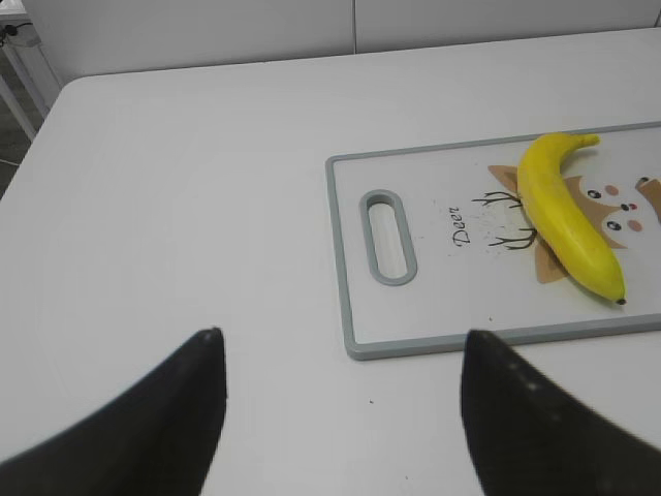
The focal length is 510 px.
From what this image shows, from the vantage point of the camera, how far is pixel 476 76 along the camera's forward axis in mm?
619

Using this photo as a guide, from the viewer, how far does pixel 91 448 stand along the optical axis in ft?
0.231

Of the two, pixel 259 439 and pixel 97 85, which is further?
pixel 97 85

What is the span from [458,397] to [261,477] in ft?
0.467

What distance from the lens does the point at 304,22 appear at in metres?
0.649

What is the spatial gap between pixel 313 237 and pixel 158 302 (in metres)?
0.144

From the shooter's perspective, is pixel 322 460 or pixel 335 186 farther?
pixel 335 186

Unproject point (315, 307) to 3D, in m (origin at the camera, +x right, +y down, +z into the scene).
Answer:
(-0.015, 0.061, 0.412)

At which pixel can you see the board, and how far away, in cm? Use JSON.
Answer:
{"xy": [413, 309], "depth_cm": 40.0}

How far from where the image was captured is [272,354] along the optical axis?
0.386 metres

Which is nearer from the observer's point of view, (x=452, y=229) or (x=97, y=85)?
(x=452, y=229)

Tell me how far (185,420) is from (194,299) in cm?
34.6

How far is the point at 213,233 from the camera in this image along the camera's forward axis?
18.70 inches

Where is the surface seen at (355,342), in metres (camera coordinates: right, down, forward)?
(0.017, 0.084, 0.389)

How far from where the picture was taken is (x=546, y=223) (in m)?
0.410

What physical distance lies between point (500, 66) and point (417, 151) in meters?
0.197

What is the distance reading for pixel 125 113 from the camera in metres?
0.617

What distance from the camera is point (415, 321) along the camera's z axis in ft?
1.291
